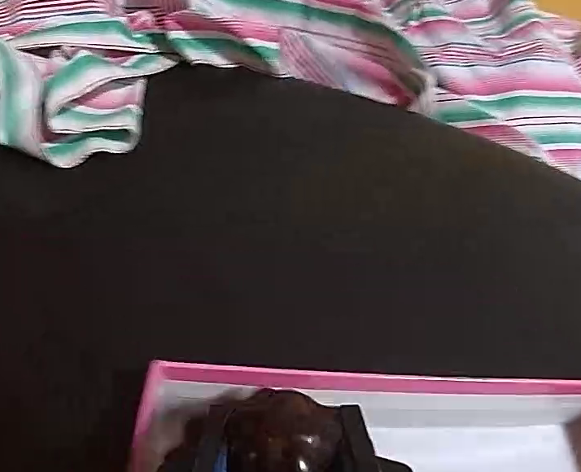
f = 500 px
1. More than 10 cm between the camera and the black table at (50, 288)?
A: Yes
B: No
A
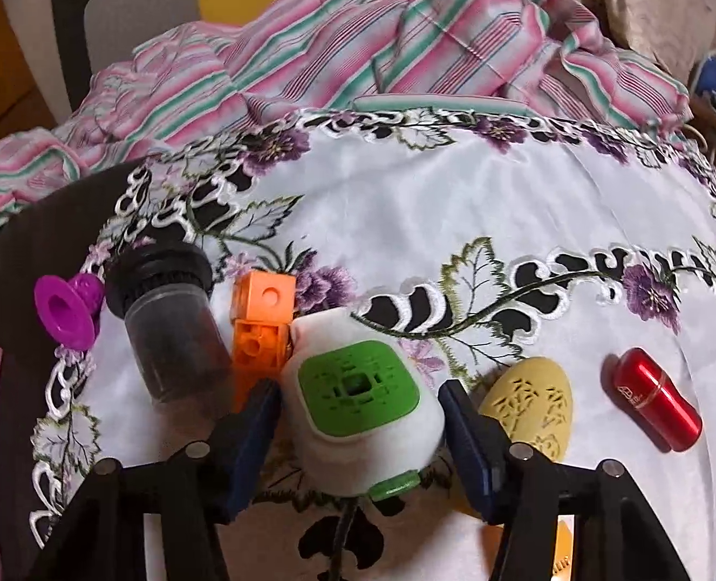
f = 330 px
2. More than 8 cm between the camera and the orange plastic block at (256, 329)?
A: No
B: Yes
B
